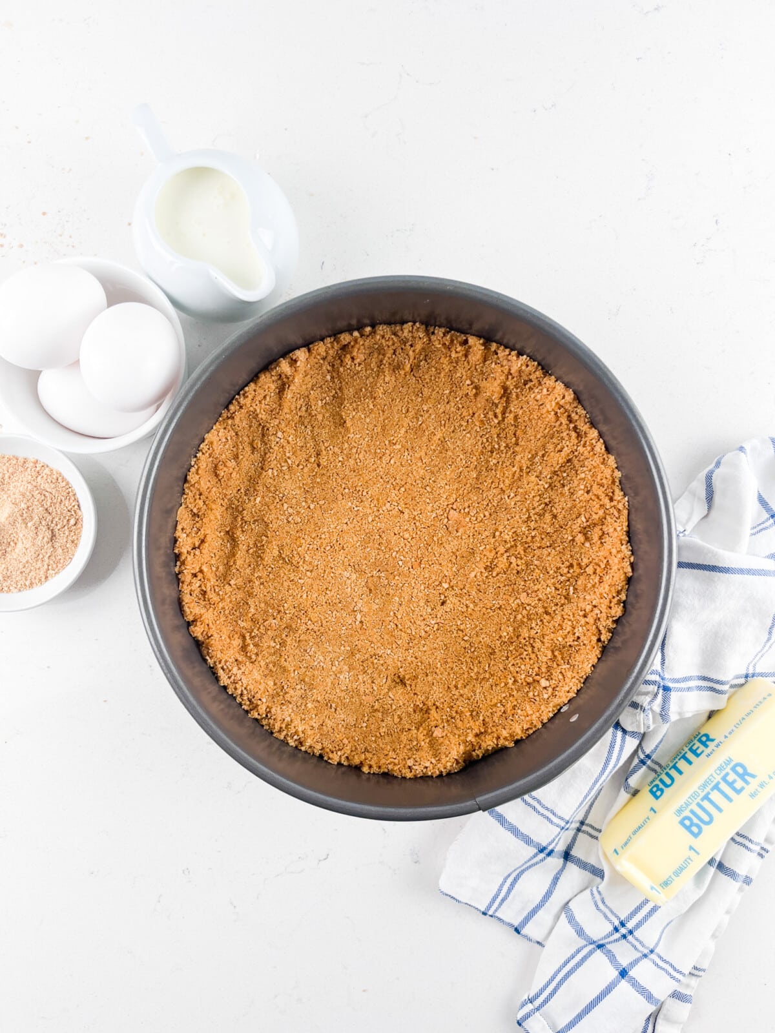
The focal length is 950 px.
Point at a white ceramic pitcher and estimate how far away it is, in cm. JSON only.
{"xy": [205, 276], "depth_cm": 42.9}
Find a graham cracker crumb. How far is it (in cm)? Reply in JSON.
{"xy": [402, 547], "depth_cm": 45.2}
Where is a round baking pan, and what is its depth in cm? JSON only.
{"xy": [614, 657], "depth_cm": 44.1}
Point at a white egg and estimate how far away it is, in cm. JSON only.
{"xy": [84, 405], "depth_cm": 45.3}
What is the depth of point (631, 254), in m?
0.501
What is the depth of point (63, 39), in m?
0.497
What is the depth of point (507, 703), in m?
0.446
